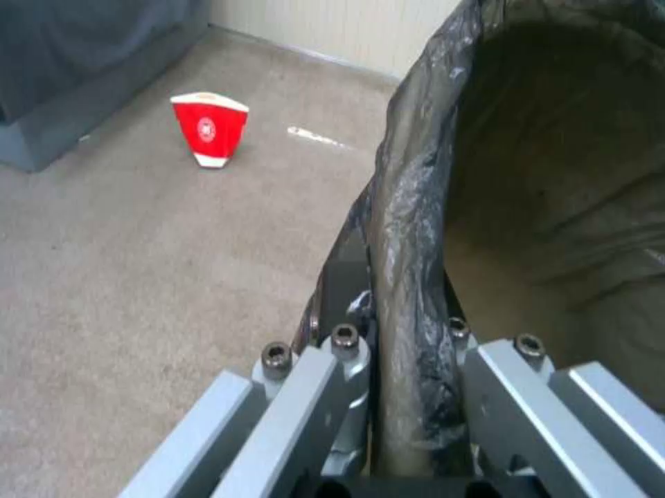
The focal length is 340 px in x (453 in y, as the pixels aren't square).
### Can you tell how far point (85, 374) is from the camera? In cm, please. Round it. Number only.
42

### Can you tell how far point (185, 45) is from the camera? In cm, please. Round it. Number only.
100

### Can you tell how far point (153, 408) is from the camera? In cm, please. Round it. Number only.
42

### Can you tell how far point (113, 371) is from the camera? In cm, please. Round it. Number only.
43

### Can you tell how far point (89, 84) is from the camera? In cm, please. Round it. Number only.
67

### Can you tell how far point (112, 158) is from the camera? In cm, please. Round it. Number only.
68

